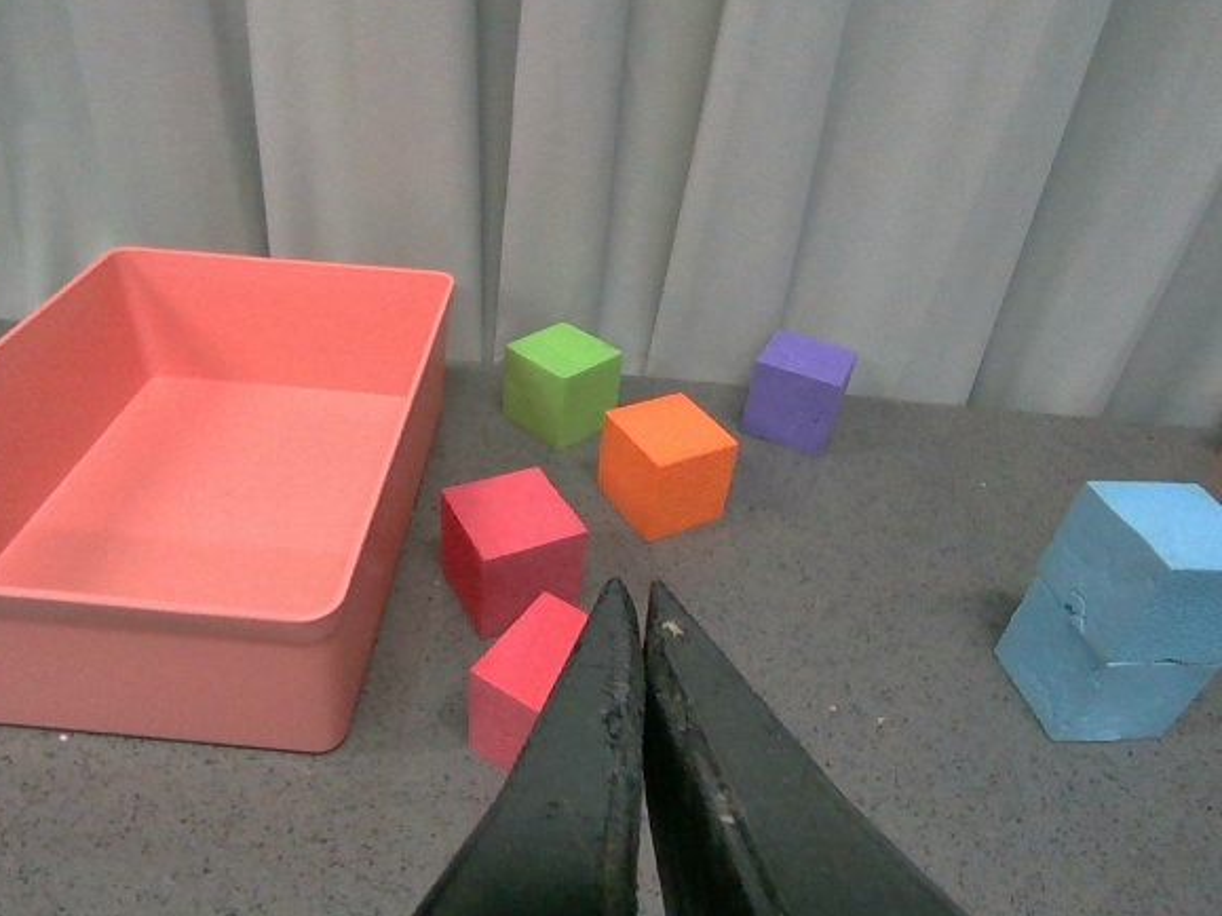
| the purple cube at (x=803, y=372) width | 6.1 centimeters |
